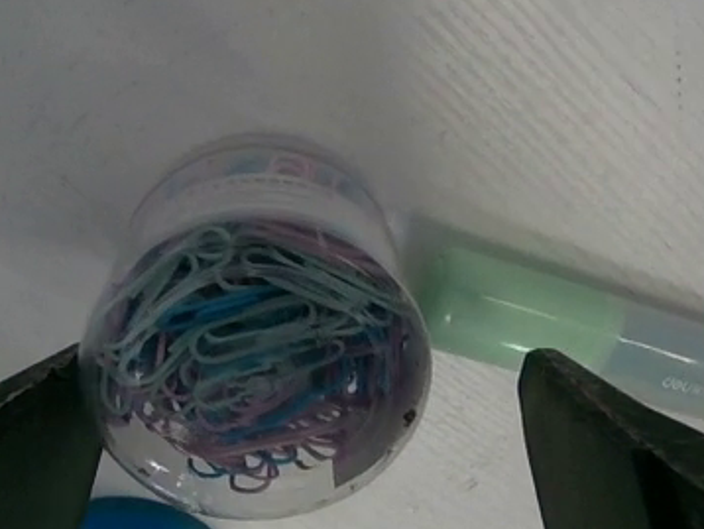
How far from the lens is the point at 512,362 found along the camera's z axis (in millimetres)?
175

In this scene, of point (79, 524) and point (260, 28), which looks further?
point (260, 28)

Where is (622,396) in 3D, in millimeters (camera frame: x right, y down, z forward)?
(40, 20, 114)

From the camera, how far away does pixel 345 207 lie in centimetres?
14.9

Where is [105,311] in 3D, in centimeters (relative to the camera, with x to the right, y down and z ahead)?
(-4.1, 0.8, 12.8)

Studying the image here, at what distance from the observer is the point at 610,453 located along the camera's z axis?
0.101m

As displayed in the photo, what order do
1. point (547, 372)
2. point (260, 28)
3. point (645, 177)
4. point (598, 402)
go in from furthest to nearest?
point (645, 177), point (260, 28), point (547, 372), point (598, 402)

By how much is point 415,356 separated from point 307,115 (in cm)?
5.8

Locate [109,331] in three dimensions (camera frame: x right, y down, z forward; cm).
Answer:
(-4.0, 1.1, 12.8)

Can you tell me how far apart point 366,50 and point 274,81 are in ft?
0.065

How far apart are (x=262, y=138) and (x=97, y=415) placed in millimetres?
66

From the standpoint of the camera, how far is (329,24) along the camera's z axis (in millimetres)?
155

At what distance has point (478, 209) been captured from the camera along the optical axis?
175 millimetres

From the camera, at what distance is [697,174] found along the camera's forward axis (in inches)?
6.95

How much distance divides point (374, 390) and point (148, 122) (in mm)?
74

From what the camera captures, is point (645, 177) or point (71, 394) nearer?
point (71, 394)

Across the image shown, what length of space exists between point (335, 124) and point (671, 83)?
7.3 cm

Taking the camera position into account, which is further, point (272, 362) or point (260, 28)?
point (260, 28)

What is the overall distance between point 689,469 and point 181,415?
0.081m

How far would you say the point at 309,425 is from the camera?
134 millimetres

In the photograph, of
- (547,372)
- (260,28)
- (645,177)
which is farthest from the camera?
(645,177)

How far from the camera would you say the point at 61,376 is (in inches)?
4.97

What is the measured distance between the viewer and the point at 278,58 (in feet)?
0.515
